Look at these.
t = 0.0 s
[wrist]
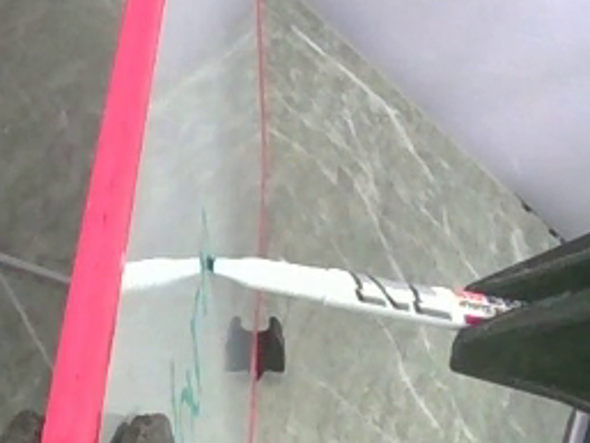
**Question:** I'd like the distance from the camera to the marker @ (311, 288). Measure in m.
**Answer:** 0.252 metres, roughly.

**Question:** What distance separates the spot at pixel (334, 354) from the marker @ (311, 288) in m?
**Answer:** I'd say 0.309 metres.

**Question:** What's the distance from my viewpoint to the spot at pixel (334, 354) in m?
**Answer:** Approximately 0.556 metres.

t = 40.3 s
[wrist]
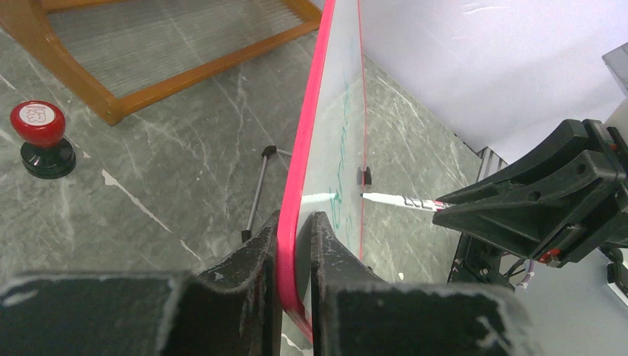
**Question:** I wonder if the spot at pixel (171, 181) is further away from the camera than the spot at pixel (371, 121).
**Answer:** no

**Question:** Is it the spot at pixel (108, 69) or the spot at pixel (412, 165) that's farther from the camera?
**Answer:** Farther: the spot at pixel (412, 165)

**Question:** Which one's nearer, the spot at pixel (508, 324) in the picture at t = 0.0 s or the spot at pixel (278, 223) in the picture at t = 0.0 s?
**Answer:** The spot at pixel (508, 324) in the picture at t = 0.0 s is closer.

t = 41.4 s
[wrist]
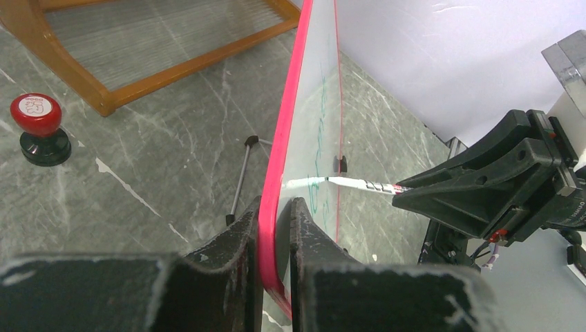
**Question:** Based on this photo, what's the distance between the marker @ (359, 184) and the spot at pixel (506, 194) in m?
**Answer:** It's about 0.116 metres.

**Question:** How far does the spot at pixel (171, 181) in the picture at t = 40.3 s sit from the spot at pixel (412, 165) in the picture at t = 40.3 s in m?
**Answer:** It comes to 0.420 metres.

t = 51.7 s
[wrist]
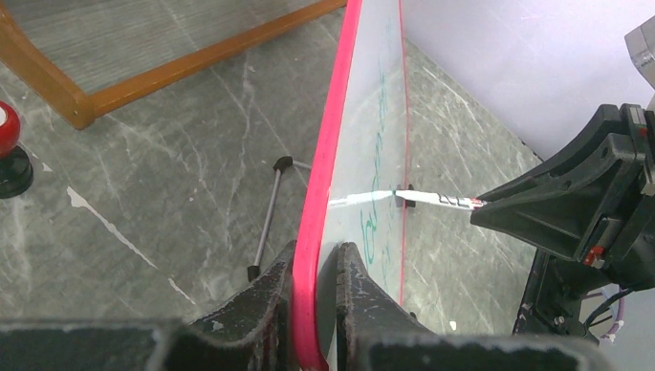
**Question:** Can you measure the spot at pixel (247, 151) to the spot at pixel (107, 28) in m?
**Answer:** Roughly 0.199 metres.

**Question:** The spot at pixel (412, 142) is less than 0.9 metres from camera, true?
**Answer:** yes

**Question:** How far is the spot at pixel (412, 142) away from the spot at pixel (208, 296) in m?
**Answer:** 0.360 metres

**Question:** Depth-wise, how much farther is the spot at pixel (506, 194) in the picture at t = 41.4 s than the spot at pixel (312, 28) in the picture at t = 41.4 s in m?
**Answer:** That's about 0.037 metres.

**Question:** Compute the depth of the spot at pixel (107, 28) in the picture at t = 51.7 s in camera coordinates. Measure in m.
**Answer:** I'd say 0.450 metres.

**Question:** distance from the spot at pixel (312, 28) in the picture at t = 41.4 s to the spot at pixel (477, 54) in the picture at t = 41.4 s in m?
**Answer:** Straight line: 0.632 metres.

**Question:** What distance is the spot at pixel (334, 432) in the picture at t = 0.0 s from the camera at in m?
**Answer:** I'd estimate 0.519 metres.

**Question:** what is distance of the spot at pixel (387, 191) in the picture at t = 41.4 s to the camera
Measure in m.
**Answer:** Roughly 0.280 metres.

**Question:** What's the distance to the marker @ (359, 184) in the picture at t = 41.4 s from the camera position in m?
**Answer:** I'd say 0.287 metres.

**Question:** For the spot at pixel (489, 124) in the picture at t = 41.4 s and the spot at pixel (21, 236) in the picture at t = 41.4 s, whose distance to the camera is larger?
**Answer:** The spot at pixel (489, 124) in the picture at t = 41.4 s is further.

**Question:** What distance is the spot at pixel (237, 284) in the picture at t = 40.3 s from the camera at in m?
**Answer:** I'd estimate 0.069 metres.

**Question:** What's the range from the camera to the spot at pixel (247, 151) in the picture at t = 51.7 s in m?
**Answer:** Approximately 0.443 metres.

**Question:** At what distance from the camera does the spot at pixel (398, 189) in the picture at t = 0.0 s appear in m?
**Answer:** Estimated at 0.701 metres.

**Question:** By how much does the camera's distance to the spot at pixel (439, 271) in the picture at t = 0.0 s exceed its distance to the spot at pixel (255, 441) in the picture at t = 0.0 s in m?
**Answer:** My estimate is 0.195 metres.

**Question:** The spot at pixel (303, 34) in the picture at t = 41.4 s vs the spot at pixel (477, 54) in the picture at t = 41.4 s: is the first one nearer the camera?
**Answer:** yes

